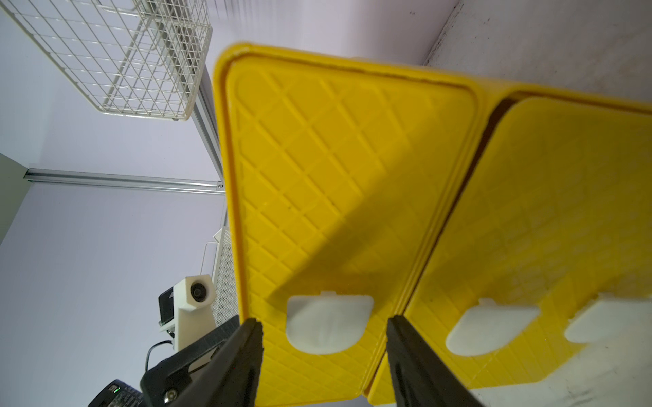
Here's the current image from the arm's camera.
What's the straight-line gap from fingertip to the white handle at pixel 329,327 in centimeters? Digits only.
0.3

